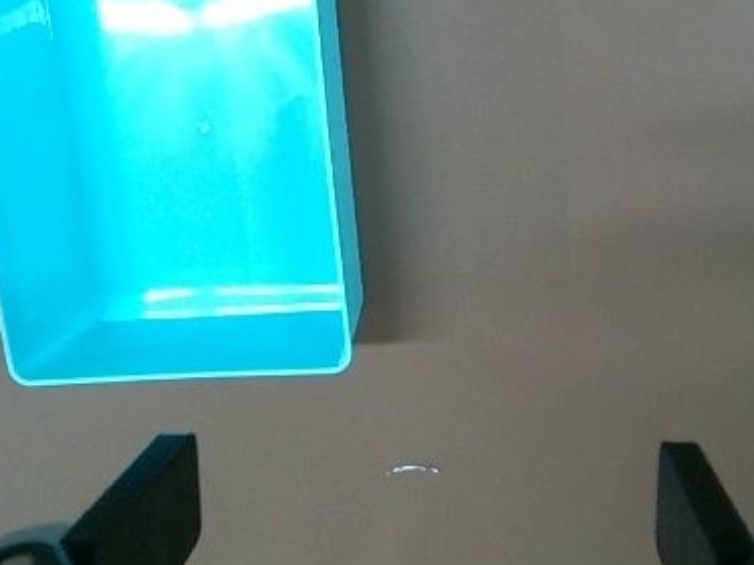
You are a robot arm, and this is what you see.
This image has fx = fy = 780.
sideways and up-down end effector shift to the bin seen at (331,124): 89 mm to the left; 75 mm up
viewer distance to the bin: 525 mm
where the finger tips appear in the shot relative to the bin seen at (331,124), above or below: below
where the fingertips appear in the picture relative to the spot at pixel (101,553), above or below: above
